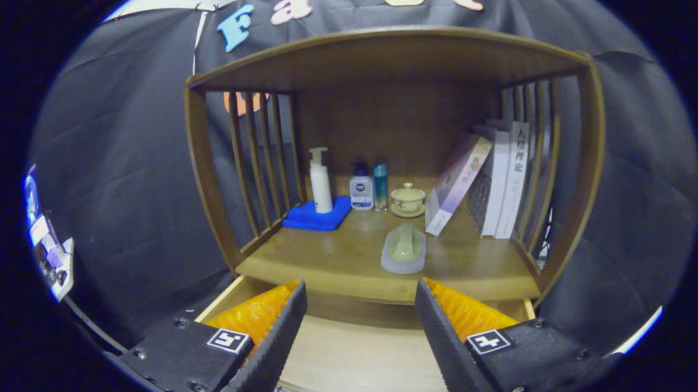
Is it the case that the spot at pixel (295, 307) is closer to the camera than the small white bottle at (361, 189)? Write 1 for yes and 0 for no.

1

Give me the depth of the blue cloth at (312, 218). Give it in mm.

Along the camera's viewing axis, the blue cloth at (312, 218) is 532 mm out.

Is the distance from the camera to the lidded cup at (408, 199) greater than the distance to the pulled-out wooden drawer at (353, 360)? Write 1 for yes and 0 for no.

1

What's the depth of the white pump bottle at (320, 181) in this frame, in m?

Measured from the camera, the white pump bottle at (320, 181) is 0.556 m away.

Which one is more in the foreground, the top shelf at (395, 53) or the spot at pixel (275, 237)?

Of the top shelf at (395, 53) and the spot at pixel (275, 237), the shallower in depth is the top shelf at (395, 53).

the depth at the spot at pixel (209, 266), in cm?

In this image, the depth of the spot at pixel (209, 266) is roughly 107.0 cm.

